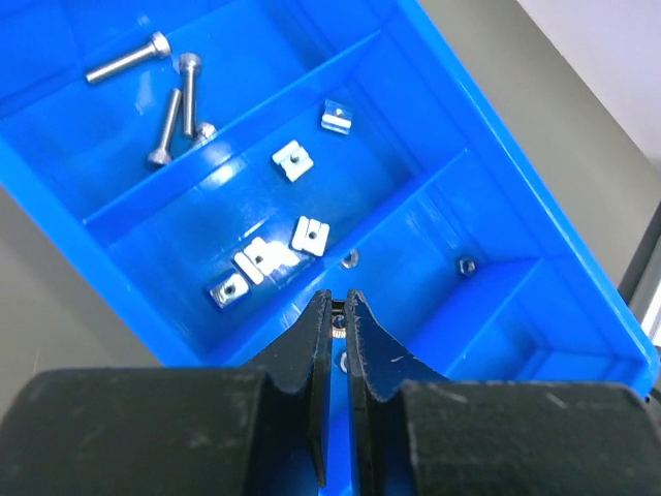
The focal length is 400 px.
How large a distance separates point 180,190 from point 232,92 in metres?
0.07

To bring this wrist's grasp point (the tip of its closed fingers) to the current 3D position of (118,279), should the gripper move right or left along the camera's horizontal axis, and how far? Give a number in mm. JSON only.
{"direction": "left", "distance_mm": 79}

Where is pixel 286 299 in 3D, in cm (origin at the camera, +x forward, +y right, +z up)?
(20.5, -2.5, -2.6)

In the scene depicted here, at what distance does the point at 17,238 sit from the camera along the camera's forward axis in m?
0.20

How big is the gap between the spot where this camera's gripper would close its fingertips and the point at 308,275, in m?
0.08

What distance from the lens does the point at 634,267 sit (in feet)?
1.26

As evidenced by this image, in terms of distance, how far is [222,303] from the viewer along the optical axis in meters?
0.23

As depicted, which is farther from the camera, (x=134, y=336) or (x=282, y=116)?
(x=282, y=116)

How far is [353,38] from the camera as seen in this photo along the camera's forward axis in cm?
24.2

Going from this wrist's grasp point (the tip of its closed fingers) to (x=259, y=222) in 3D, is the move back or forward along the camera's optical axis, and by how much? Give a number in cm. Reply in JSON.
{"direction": "forward", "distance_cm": 9.4}

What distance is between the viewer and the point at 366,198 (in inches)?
10.64

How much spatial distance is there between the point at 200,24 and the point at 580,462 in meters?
0.28

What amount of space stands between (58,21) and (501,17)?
12.84 inches

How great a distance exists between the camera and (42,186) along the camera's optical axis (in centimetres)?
13.8

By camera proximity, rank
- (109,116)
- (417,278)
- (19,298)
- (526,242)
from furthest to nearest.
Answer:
(417,278) > (526,242) > (109,116) > (19,298)

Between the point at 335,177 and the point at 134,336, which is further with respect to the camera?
the point at 335,177

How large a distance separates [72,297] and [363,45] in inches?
8.10

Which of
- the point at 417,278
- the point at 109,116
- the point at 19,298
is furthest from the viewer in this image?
the point at 417,278

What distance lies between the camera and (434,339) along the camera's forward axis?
0.821ft

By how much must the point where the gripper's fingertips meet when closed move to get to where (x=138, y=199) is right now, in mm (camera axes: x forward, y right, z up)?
(34, -91, 41)

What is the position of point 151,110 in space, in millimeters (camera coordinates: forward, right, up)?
(230, -106, 80)

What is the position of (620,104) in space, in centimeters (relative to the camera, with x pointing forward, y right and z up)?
(38.5, 27.5, 13.9)

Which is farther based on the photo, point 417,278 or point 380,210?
point 417,278

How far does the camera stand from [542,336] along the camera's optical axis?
0.961 ft

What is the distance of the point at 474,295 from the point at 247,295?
145 millimetres

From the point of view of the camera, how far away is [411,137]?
0.859ft

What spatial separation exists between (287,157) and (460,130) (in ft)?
0.34
